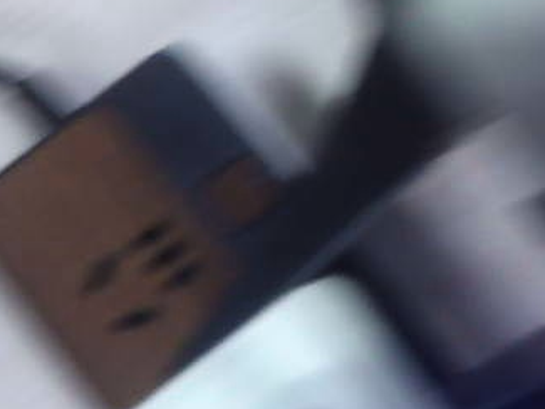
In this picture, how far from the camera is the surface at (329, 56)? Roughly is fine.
23 cm
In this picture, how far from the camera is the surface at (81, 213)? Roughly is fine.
18 cm
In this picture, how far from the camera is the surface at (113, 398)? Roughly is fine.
18 cm
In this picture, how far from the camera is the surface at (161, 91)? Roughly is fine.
19 cm
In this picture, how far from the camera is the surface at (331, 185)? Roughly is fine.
14 cm
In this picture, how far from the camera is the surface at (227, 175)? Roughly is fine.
19 cm
